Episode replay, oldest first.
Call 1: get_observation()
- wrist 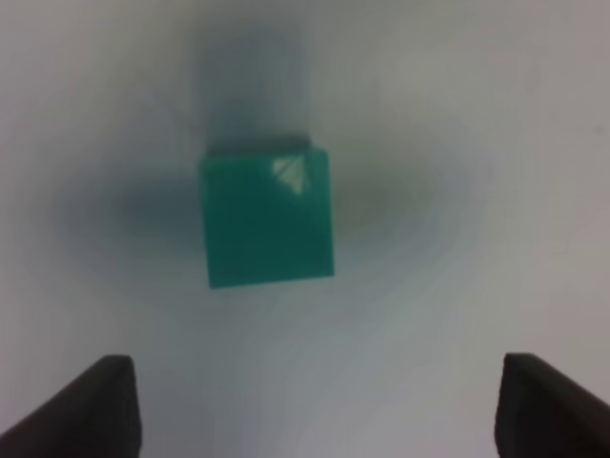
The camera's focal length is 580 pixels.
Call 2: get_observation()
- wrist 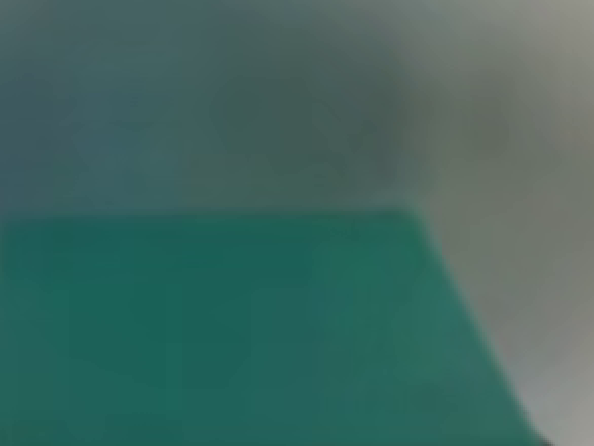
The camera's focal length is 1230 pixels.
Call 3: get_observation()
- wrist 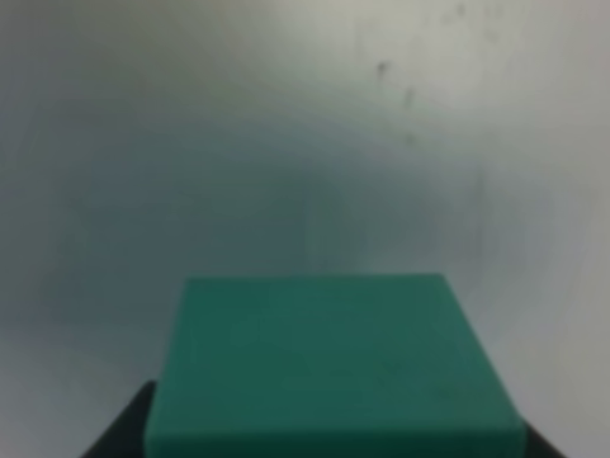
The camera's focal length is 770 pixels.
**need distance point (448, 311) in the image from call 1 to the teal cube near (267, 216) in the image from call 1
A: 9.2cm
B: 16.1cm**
A

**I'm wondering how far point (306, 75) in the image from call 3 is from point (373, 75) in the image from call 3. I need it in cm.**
1.3cm

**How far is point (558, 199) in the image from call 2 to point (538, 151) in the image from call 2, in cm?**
0.6cm

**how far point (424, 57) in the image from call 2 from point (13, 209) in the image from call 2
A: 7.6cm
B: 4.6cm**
B

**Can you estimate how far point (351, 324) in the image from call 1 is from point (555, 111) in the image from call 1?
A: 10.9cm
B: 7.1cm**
A

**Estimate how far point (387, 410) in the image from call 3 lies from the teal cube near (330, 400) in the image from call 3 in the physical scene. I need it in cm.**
0.6cm

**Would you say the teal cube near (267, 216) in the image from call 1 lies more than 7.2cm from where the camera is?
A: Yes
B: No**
A

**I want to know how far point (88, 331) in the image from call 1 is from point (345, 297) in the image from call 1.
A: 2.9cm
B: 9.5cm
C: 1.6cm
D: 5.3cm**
B

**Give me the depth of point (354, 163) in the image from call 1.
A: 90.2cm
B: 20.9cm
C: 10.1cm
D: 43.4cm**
B

